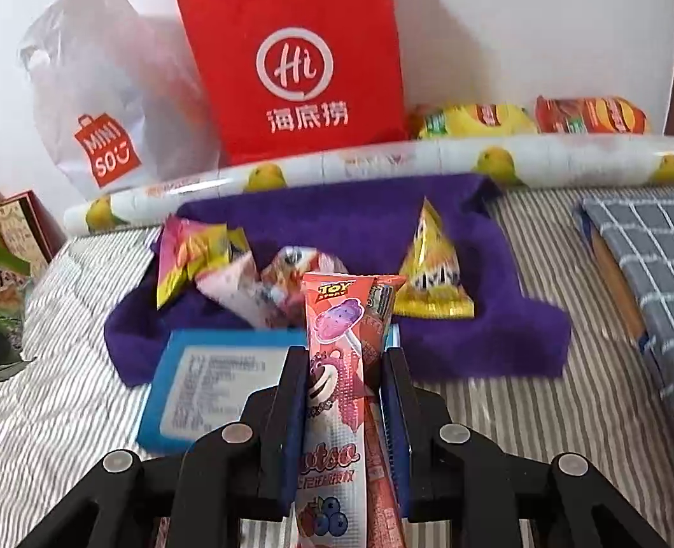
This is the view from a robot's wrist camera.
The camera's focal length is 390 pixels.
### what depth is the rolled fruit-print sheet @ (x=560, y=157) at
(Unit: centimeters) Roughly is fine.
37

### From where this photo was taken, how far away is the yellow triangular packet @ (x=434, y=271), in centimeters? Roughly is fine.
28

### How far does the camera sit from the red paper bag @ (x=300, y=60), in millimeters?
374

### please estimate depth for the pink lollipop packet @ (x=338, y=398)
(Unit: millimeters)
101

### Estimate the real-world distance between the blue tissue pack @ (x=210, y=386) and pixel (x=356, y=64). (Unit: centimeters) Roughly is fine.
34

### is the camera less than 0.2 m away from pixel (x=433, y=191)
No.

